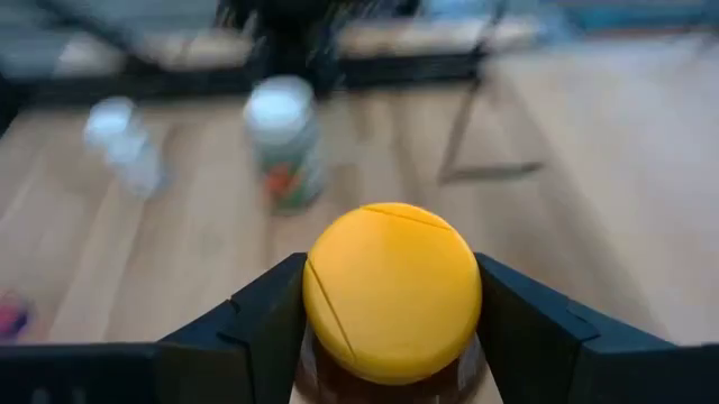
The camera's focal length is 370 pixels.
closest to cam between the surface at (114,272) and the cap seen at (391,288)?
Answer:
The cap seen at (391,288) is closer to the camera.
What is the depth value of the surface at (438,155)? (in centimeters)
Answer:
Roughly 44.6 cm.
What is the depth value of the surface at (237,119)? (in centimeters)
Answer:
It's about 48.8 cm away.
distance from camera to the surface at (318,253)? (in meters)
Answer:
I'd say 0.093 m.
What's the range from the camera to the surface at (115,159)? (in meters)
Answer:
Depth: 0.346 m.
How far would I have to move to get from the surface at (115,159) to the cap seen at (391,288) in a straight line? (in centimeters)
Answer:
Around 35.8 cm.
